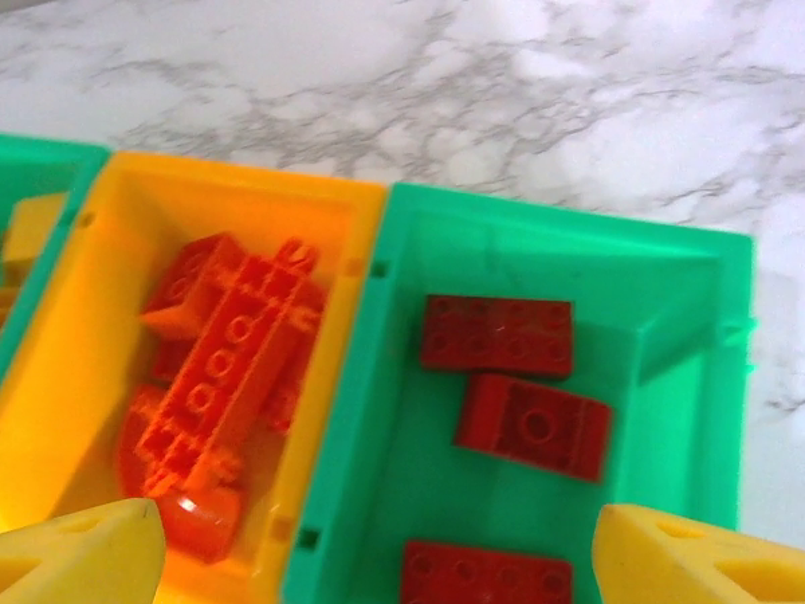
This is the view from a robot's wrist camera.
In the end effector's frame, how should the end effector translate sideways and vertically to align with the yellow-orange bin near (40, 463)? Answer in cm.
You'd move 13.1 centimetres to the left and 6.1 centimetres down.

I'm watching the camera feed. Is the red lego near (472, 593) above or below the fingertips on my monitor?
The red lego near (472, 593) appears below the fingertips in the camera image.

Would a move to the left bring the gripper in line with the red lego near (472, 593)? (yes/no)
no

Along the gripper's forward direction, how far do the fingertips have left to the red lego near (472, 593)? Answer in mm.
Around 67 millimetres forward.

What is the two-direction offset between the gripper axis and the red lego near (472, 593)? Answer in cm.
The alignment correction needed for the red lego near (472, 593) in gripper coordinates is 3.5 centimetres to the right and 10.1 centimetres down.

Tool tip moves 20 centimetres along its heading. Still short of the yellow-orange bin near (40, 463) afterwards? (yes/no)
no

